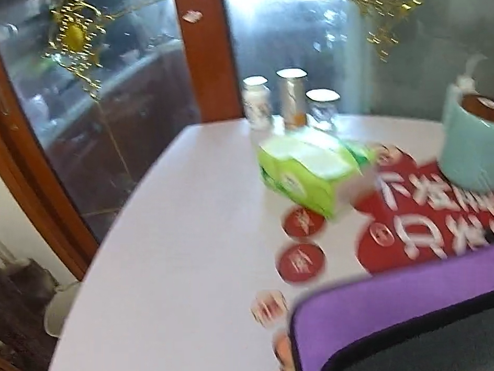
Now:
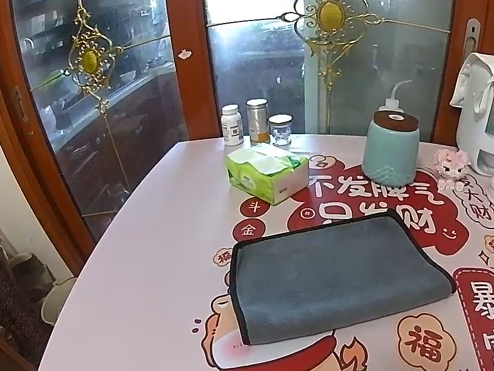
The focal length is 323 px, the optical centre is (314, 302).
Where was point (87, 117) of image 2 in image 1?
[82, 104]
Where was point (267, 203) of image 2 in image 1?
[321, 216]
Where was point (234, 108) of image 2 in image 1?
[262, 82]
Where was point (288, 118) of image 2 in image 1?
[335, 95]
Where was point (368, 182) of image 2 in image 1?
[449, 186]
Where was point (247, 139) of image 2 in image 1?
[279, 120]
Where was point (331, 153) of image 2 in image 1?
[390, 141]
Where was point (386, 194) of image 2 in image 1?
[476, 205]
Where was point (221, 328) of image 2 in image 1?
out of view
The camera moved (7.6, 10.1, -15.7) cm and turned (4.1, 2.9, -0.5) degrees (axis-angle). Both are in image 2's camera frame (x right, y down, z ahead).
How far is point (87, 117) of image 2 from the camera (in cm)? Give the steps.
In image 1: (82, 104)
Lens distortion: too large to triangulate
Depth by eye ≈ 73.0 cm
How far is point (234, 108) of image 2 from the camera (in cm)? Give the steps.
In image 1: (262, 82)
Lens distortion: too large to triangulate
Depth by eye ≈ 67.1 cm
